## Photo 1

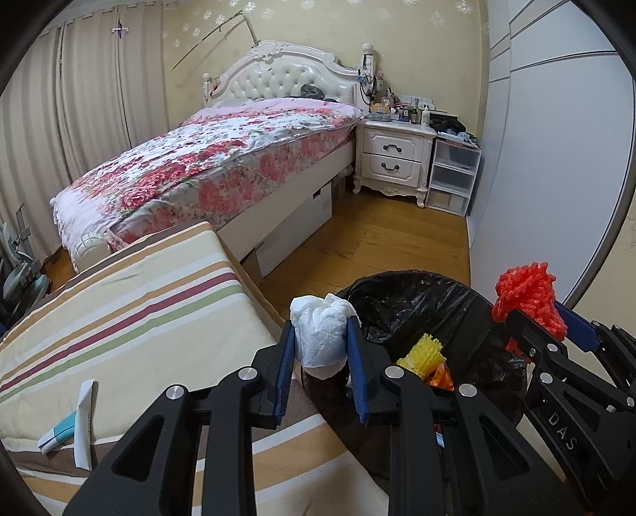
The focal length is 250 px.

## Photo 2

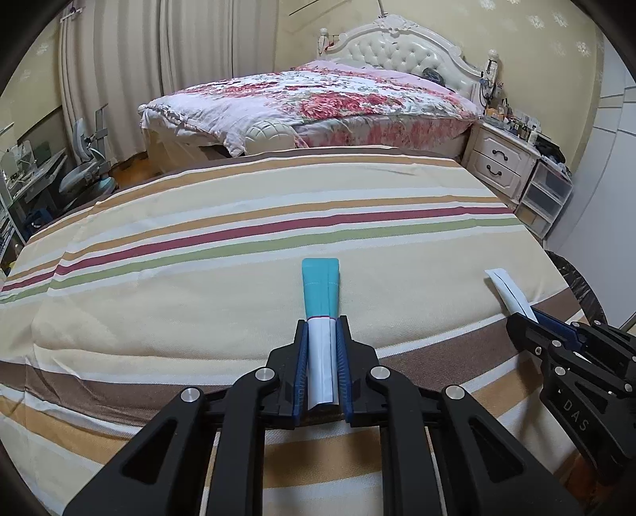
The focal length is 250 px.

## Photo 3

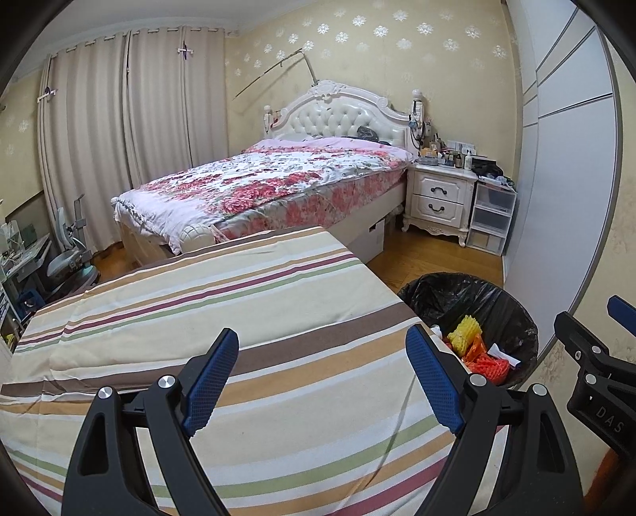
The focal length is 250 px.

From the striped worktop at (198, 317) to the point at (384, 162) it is 4.8 feet.
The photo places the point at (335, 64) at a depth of 6.2 feet.
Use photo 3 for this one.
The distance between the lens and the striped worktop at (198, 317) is 0.9 feet.
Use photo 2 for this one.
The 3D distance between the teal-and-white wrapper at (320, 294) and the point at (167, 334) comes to 0.3 feet.
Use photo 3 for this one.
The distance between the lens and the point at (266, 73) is 7.6 feet.
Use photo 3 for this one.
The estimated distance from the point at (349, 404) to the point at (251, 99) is 11.6 feet.
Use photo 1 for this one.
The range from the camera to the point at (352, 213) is 5.2 feet.
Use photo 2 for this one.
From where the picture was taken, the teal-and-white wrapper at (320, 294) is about 0.4 feet away.
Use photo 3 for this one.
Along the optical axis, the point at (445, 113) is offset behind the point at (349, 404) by 4.7 feet.
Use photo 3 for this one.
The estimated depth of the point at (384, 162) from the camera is 4.6 feet.
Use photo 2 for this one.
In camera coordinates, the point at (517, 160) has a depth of 3.7 feet.
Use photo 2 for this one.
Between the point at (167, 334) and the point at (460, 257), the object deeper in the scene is the point at (460, 257).
